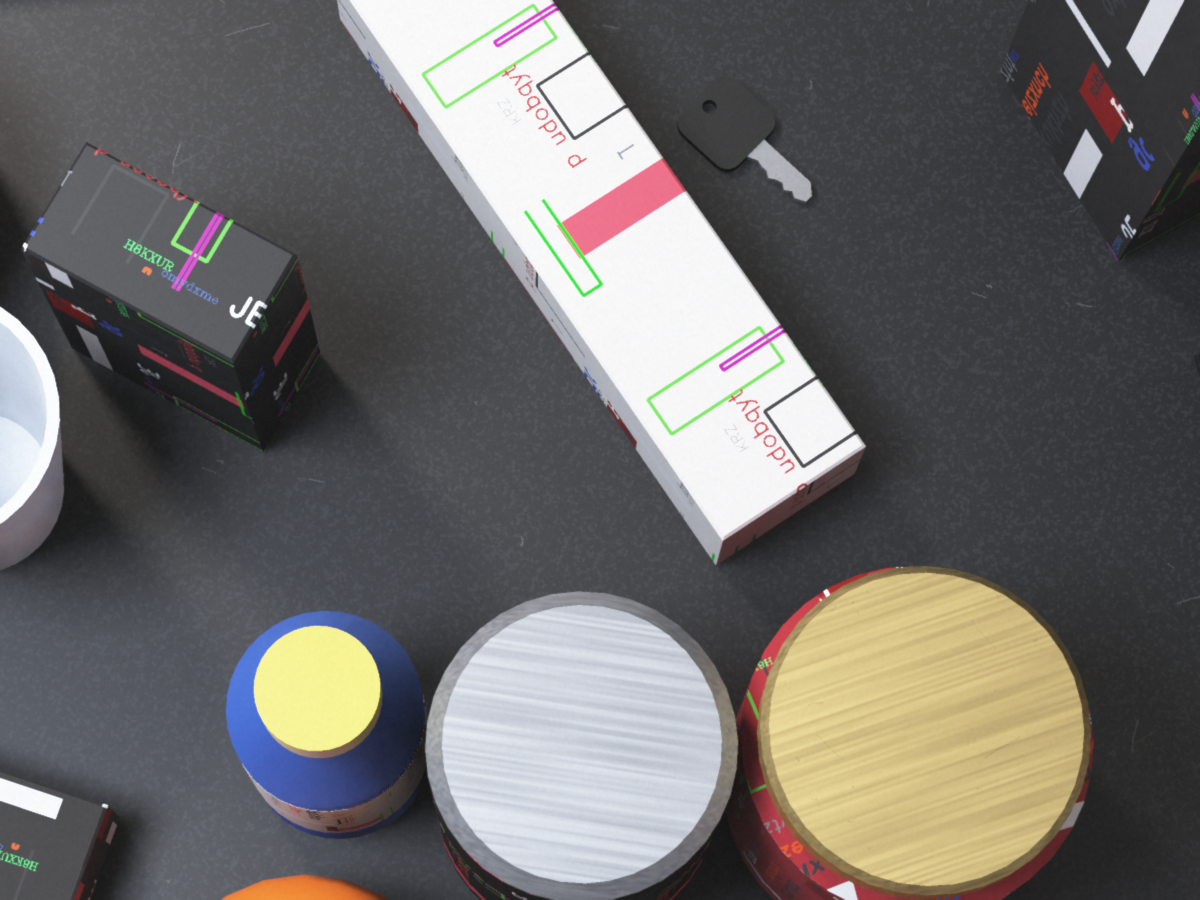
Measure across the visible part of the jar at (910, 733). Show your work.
Physical size ≈ 8.5 cm
Opposite edges: (737, 733), (1091, 733)
Size in pixels = 1091 - 737 = 354 px
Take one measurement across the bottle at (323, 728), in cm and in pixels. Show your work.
Physical size ≈ 4.8 cm
Opposite edges: (245, 768), (419, 681)
Size in pixels = sqrt((419 - 245)^2 + (768 - 681)^2) = 195 px
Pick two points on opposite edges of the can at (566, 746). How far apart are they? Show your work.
Physical size ≈ 7.4 cm
Opposite edges: (425, 746), (737, 746)
Size in pixels = 737 - 425 = 312 px
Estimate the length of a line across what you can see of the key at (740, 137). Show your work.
Physical size ≈ 4.2 cm
Opposite edges: (697, 97), (808, 200)
Size in pixels = sqrt((808 - 697)^2 + (200 - 97)^2) = 151 px
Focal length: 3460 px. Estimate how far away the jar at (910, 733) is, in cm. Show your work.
Distance from the camera = focal length * physical size / size in pixels = 3460 * 8.5 / 354 = 83.1 cm
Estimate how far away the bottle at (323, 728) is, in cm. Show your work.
Distance from the camera = focal length * physical size / size in pixels = 3460 * 4.8 / 195 = 85.2 cm
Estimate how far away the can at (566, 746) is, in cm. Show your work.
Distance from the camera = focal length * physical size / size in pixels = 3460 * 7.4 / 312 = 82.1 cm
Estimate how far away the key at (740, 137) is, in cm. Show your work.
Distance from the camera = focal length * physical size / size in pixels = 3460 * 4.2 / 151 = 96.2 cm
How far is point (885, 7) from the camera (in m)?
0.974
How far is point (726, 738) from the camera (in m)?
0.818
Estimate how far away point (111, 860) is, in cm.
91.7
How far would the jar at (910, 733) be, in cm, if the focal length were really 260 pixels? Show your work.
Distance from the camera = focal length * physical size / size in pixels = 260 * 8.5 / 354 = 6.2 cm
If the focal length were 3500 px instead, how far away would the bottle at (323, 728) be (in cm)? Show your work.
Distance from the camera = focal length * physical size / size in pixels = 3500 * 4.8 / 195 = 86.2 cm
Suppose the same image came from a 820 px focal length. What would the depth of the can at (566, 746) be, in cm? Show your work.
Distance from the camera = focal length * physical size / size in pixels = 820 * 7.4 / 312 = 19.4 cm
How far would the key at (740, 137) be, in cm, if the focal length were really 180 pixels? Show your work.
Distance from the camera = focal length * physical size / size in pixels = 180 * 4.2 / 151 = 5.0 cm
